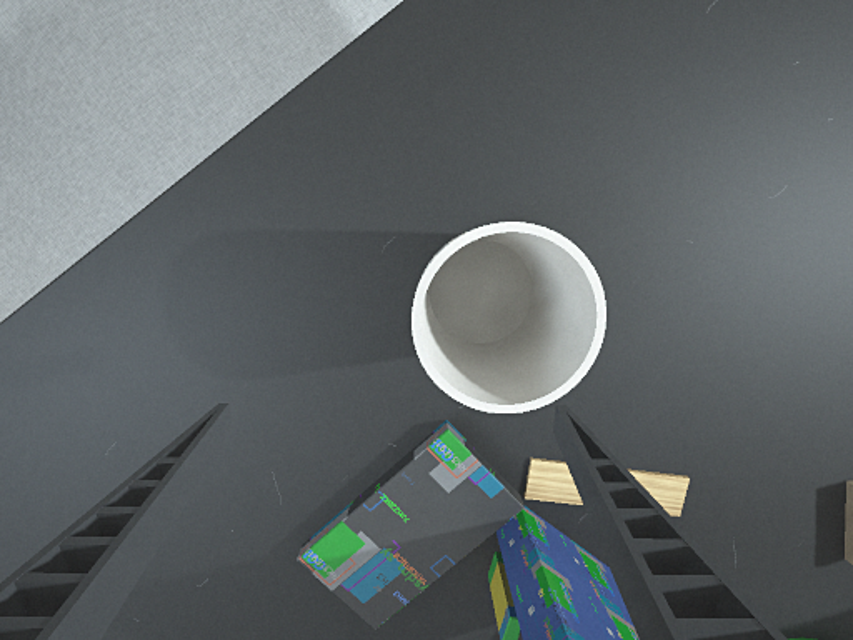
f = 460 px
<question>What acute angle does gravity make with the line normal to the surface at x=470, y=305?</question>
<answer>~0 degrees.</answer>
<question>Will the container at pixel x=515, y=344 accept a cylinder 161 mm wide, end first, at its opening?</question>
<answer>No.</answer>
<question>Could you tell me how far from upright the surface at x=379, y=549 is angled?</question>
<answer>~90 degrees.</answer>
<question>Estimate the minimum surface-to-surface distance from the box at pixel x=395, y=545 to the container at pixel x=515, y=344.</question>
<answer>~52 mm.</answer>
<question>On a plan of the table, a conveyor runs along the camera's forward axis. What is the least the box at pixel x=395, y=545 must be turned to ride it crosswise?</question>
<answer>~43 degrees.</answer>
